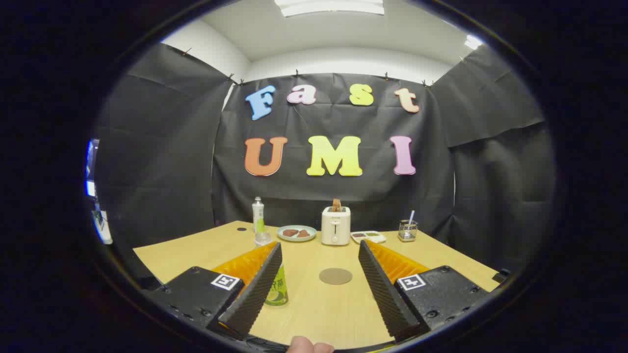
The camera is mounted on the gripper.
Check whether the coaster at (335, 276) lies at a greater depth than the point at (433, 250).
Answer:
no
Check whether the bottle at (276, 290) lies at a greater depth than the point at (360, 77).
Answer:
no
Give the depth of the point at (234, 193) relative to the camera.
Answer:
The estimated depth of the point at (234, 193) from the camera is 93.7 cm.
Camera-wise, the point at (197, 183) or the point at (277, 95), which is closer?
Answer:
Between the point at (277, 95) and the point at (197, 183), the nearer to the camera turns out to be the point at (197, 183).
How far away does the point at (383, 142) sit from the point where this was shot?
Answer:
The distance from the camera to the point at (383, 142) is 91.9 cm.
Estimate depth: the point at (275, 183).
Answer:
The estimated depth of the point at (275, 183) from the camera is 96.0 cm.
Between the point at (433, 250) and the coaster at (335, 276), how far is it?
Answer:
The segment joining the coaster at (335, 276) and the point at (433, 250) has a length of 42.1 cm.
